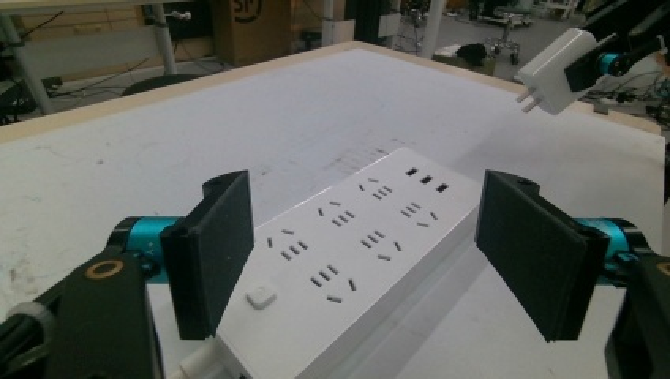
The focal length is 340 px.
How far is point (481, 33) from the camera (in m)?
3.34
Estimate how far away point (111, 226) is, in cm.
24.9
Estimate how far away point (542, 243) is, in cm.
7.9
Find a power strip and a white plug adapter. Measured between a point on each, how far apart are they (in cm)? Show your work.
Power strip: at (345, 253), depth ~ 20.4 cm
White plug adapter: at (542, 73), depth ~ 26.9 cm
Gap across the image ~ 20.4 cm
Depth gap = 26.9 - 20.4 = 6.5 cm
Total distance = sqrt(gap across the image**2 + depth gap**2) = sqrt(20.4**2 + 6.5**2) = 21.4 cm
